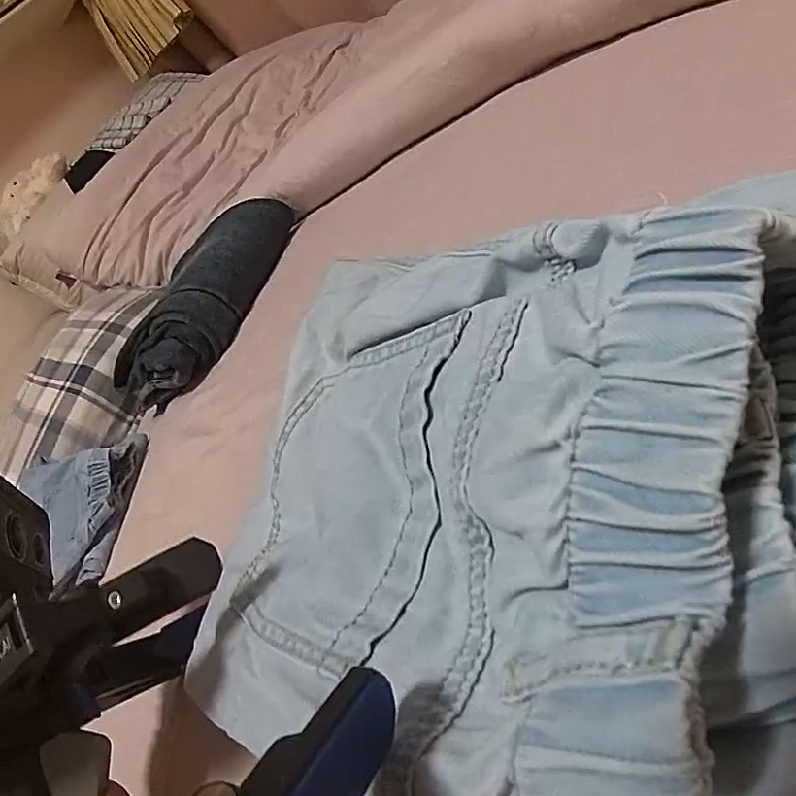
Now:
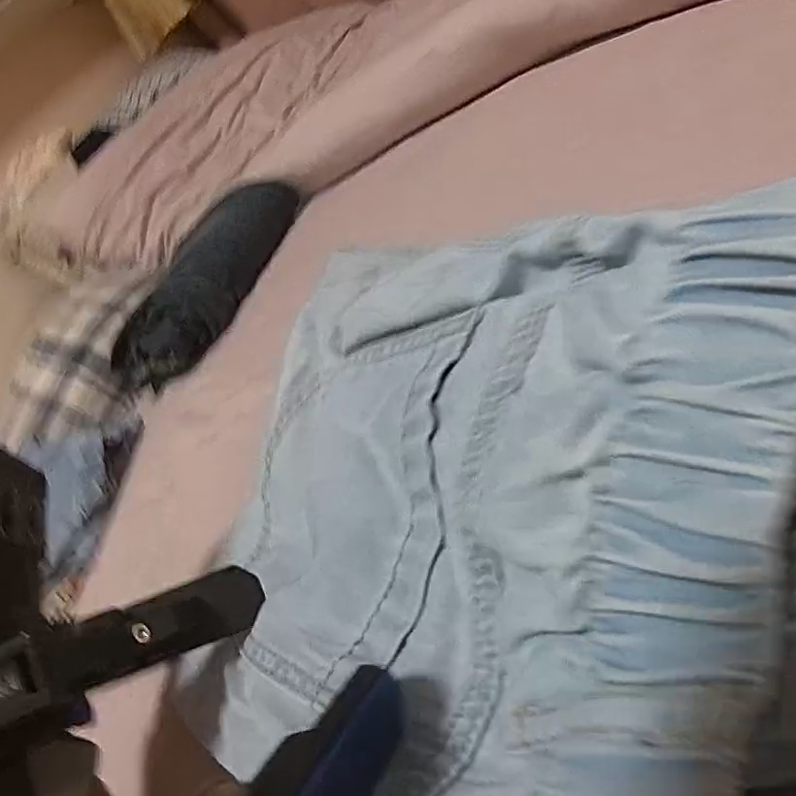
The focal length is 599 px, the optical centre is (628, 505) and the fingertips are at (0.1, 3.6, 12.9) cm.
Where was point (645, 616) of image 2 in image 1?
[613, 565]
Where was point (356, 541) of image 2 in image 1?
[360, 521]
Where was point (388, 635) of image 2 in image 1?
[389, 604]
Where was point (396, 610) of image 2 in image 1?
[397, 582]
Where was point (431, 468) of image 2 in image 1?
[427, 454]
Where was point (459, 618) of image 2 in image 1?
[454, 586]
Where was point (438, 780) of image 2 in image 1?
[434, 727]
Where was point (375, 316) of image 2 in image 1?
[373, 322]
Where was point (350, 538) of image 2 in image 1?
[354, 519]
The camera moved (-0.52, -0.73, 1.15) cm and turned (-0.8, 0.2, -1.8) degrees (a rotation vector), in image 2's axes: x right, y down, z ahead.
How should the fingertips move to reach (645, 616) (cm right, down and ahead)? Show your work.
Match in image 1: (613, 565)
Lens distortion: small
Without the rotation = (613, 565) rotated by (0.8, -0.2, 1.8) degrees = (609, 556)
Disparity in y = 556 - 616 = -60 px
Pixels from centre = 556 - 505 = 51 px
Depth = (focal length × move down - pixels from centre × move ahead) / disparity = (599 × (-0.73) - 51 × 1.15) / (-60) = (-437.27 - 58.65) / (-60) = -495.92 / (-60) = 8.3 cm
Right of the camera = (x - centre x) × depth / focal length = (645 - 628) × 8.3 / 599 = 0.2 cm
Down from the camera = (y - centre y) × depth / focal length = (616 - 505) × 8.3 / 599 = 1.5 cm
From the fingertips = (right, down, depth) - fingertips = (0.2, 1.5, 8.3) - (0.1, 3.6, 12.9) = (0.1, -2.1, -4.6) cm
Between the fingers? no
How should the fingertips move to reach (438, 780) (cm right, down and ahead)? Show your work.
Match in image 1: (434, 727)
Lens distortion: too large to triangulate
Estimated depth ≈ 11.4 cm
Right of the camera ≈ -4.1 cm
Down from the camera ≈ 5.9 cm
From the fingertips = (right, down, depth) - fingertips = (-4.1, 5.9, 11.4) - (0.1, 3.6, 12.9) = (-4.2, 2.3, -1.5) cm
Between the fingers? no
